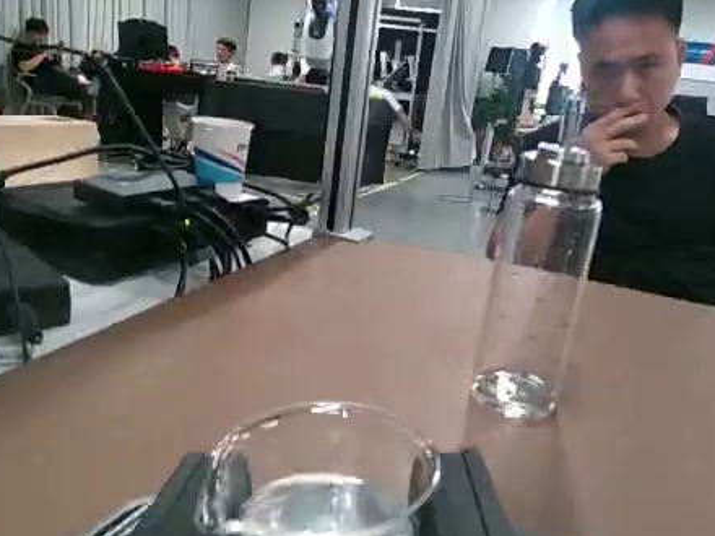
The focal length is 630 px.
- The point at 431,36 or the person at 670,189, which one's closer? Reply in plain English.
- Out of the person at 670,189 and the point at 431,36, closest to the camera is the person at 670,189.
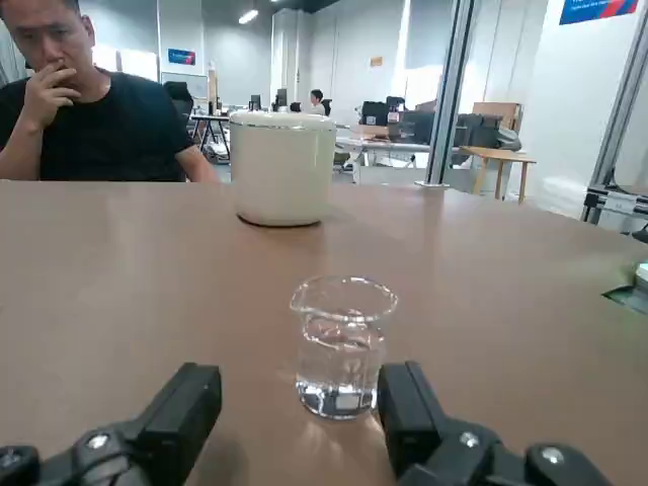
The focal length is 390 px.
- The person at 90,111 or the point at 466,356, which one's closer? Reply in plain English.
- Out of the point at 466,356 and the person at 90,111, closest to the camera is the point at 466,356.
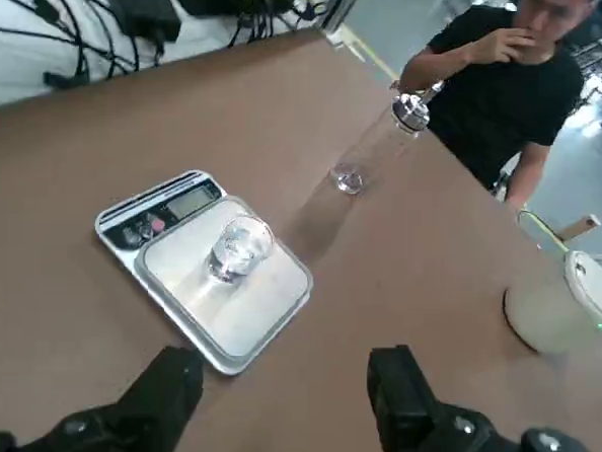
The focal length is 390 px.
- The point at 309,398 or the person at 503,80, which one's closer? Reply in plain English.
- Out of the person at 503,80 and the point at 309,398, closest to the camera is the point at 309,398.
